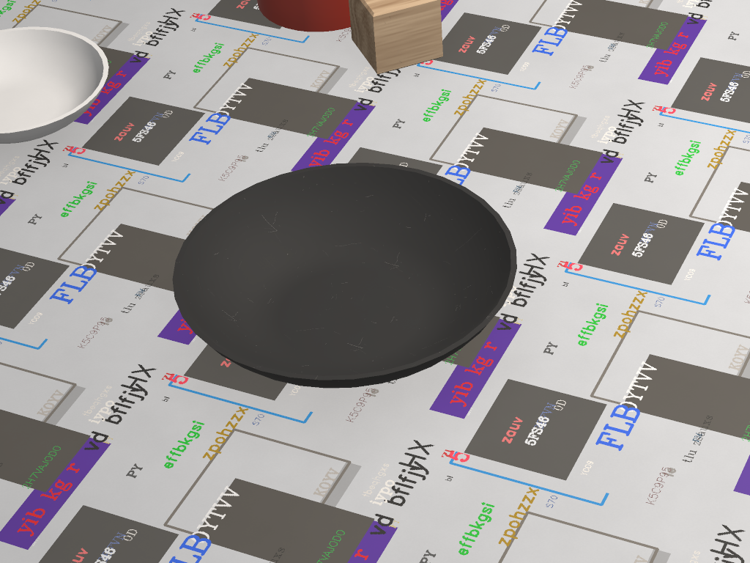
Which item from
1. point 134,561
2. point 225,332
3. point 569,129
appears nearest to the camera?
point 134,561

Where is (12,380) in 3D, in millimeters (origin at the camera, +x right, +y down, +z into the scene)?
(-183, 50, 1033)

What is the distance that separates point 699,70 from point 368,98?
197 millimetres

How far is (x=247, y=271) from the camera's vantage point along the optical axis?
3.511ft

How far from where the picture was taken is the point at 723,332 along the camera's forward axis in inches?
40.44

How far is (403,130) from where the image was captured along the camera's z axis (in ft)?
3.875

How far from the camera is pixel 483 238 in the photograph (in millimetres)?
1056

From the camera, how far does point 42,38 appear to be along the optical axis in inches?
48.98

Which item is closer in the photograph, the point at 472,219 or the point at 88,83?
the point at 472,219

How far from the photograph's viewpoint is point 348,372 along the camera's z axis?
101.6cm

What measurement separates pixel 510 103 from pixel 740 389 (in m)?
0.273

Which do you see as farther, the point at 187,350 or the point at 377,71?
the point at 377,71

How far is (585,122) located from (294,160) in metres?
0.169

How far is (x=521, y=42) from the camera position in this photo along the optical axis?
4.087ft

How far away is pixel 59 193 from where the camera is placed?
1.155 metres

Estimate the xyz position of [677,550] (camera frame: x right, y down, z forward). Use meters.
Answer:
(0.136, 0.120, 0.915)

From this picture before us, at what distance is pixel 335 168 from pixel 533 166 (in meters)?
0.122
